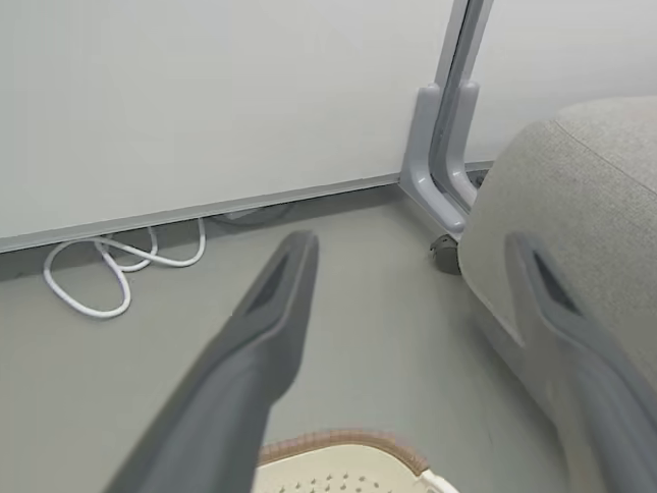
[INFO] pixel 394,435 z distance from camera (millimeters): 562
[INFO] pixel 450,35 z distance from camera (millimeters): 693
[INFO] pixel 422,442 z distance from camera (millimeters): 557
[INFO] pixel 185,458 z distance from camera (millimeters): 68
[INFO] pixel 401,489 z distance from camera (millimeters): 390
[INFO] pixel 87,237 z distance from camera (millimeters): 679
